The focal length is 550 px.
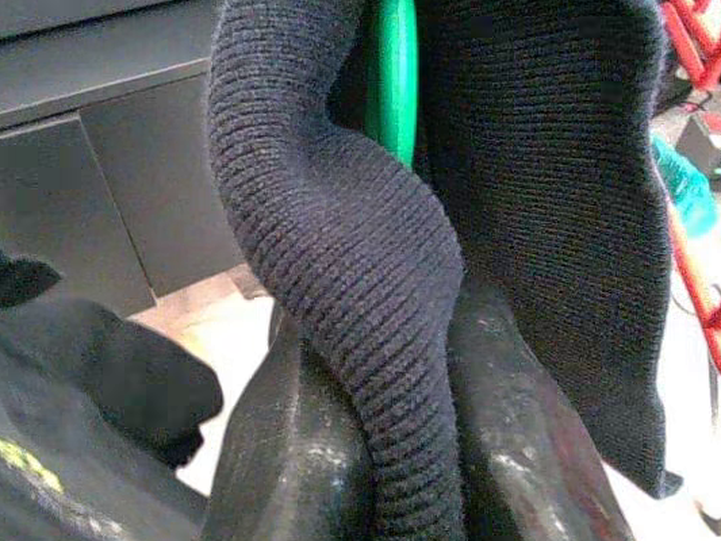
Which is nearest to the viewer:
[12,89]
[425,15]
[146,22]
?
[425,15]

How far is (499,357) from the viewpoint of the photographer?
0.06 metres

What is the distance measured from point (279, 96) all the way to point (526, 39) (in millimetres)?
35

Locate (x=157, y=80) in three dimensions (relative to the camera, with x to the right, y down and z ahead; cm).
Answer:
(-20.6, -19.3, 54.3)

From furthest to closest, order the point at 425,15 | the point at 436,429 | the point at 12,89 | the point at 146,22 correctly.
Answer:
the point at 146,22
the point at 12,89
the point at 425,15
the point at 436,429

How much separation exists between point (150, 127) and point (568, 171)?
22.48 inches

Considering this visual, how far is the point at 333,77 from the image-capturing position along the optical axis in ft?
0.22

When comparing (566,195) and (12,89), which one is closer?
(566,195)

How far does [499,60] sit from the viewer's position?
0.07 metres

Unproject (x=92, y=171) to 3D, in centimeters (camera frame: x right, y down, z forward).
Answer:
(-28.3, -10.5, 56.7)

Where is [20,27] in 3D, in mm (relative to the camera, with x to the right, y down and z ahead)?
(-369, -264, 573)

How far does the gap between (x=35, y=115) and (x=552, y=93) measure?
0.56m

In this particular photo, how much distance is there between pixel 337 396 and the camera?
2.29 inches

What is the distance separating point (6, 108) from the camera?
0.48m

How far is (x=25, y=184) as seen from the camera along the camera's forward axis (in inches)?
21.15

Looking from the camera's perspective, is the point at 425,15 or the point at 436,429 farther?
the point at 425,15

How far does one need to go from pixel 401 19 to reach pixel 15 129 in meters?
0.55

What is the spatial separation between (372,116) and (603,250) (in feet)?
0.14

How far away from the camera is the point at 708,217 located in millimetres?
813

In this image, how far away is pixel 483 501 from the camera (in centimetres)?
5.6

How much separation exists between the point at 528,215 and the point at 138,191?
0.60m

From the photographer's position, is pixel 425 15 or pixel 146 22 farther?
pixel 146 22

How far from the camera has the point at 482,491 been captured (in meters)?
0.06
